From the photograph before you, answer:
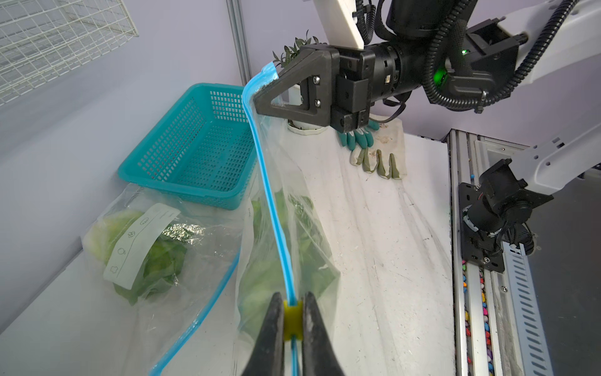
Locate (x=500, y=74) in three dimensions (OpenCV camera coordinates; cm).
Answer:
(20.4, -10.3, 20.9)

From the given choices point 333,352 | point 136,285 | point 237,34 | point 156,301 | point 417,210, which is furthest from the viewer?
point 237,34

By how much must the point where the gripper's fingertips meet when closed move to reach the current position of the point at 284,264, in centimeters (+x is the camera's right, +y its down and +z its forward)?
(-0.4, -2.4, -2.1)

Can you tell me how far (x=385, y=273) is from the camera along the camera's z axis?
16.24 inches

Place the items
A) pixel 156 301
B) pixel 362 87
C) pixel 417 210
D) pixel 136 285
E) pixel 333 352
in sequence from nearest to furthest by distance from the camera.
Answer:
pixel 333 352, pixel 362 87, pixel 136 285, pixel 156 301, pixel 417 210

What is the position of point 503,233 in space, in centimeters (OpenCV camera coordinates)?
(44.0, 9.5, 44.5)

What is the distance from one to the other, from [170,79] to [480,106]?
0.630 meters

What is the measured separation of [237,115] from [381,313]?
601 millimetres

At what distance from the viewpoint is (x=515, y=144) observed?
0.621 m

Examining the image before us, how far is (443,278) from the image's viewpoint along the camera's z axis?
16.10 inches

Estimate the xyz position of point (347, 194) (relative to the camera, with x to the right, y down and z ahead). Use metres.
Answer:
(0.126, 0.021, 0.520)

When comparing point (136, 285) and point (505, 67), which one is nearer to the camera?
point (505, 67)

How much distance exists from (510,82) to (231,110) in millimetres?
611

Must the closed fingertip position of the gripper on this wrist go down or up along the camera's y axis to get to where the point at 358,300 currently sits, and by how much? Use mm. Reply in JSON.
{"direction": "down", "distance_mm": 146}

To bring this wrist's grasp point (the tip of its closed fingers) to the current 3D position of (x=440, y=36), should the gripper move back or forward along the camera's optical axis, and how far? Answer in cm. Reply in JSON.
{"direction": "forward", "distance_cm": 11.5}

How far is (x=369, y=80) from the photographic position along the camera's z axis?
20.2 centimetres

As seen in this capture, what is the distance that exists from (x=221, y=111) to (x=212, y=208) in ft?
1.028

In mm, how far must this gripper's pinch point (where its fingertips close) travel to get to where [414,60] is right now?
257

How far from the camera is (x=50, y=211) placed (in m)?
0.389

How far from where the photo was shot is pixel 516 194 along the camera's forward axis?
355 mm

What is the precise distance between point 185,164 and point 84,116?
0.211 metres

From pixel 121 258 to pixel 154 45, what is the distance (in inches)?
17.03

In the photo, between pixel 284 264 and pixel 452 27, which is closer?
pixel 284 264

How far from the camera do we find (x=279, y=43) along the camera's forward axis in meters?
0.677

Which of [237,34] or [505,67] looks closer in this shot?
[505,67]

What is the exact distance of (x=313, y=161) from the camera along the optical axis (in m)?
0.583

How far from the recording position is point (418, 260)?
1.407ft
